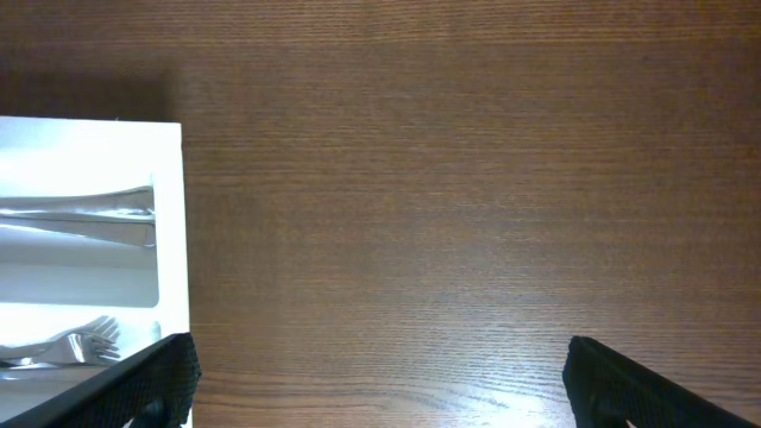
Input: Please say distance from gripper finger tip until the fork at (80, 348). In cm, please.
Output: 30 cm.
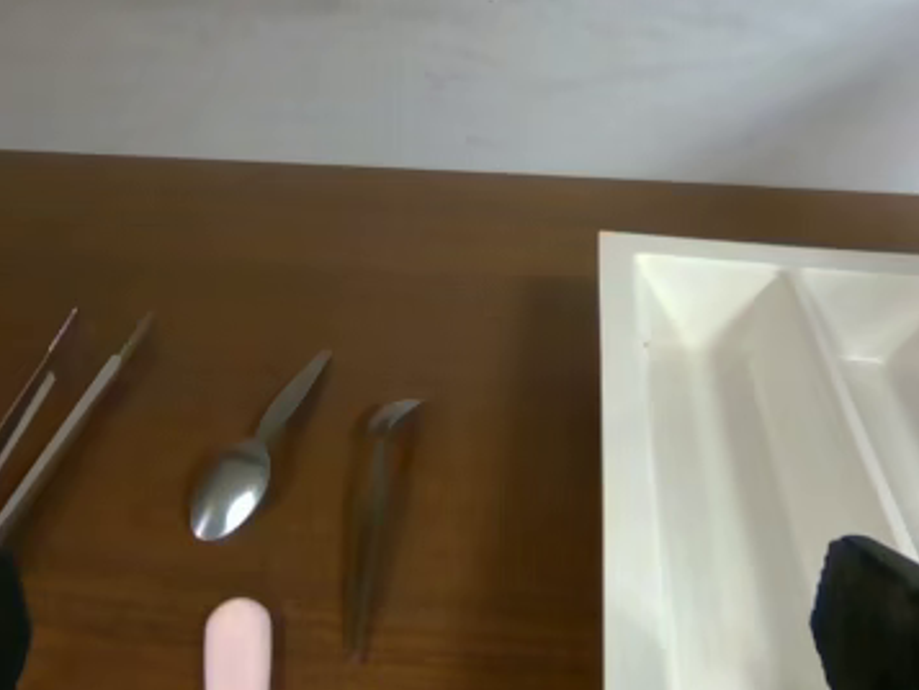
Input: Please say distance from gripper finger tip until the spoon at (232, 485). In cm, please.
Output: 26 cm.
